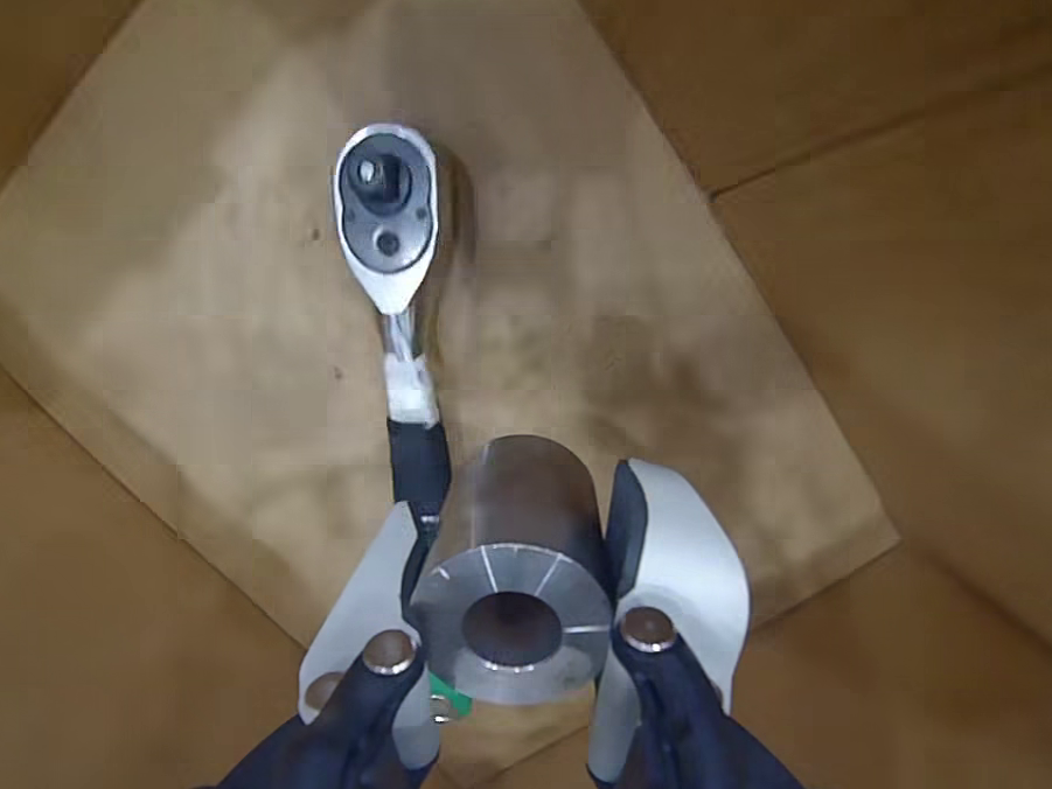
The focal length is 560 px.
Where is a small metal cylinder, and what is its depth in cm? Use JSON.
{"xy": [511, 609], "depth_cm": 9.8}
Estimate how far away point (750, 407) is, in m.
0.196
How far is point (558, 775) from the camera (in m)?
0.239
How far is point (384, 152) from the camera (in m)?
0.142
